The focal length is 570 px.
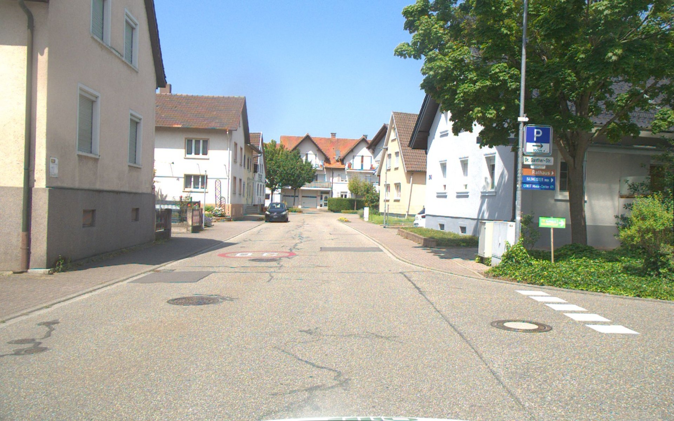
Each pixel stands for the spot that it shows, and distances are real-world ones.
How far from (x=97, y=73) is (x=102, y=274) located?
5.05 meters

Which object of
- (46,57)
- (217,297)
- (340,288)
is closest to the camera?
(217,297)

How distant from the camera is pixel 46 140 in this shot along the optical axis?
444 inches

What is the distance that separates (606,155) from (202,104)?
30902 millimetres

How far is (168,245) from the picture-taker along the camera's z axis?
63.2 feet

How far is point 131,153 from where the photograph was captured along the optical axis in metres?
17.2

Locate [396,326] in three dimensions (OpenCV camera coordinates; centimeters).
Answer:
(69, 145, 723)

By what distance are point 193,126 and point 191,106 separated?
12.7 ft

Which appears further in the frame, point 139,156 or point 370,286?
point 139,156

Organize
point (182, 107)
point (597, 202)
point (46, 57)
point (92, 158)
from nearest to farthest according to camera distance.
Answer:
1. point (46, 57)
2. point (92, 158)
3. point (597, 202)
4. point (182, 107)

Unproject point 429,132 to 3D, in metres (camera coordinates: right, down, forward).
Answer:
(4.33, -3.52, 28.18)

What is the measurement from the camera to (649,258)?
11570 mm

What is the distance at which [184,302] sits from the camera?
8797mm

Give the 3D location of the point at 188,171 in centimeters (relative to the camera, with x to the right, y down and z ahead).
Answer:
(-1110, -246, 4078)

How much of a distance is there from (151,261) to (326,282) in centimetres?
600

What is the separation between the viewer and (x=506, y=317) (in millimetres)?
7976

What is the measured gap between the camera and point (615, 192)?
2099 cm

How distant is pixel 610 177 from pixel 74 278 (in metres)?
18.2

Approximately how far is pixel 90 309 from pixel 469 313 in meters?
5.55

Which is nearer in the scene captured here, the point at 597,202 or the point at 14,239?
the point at 14,239

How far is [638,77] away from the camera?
12086 mm

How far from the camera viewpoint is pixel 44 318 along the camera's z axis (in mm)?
7693

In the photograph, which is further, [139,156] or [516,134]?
[139,156]
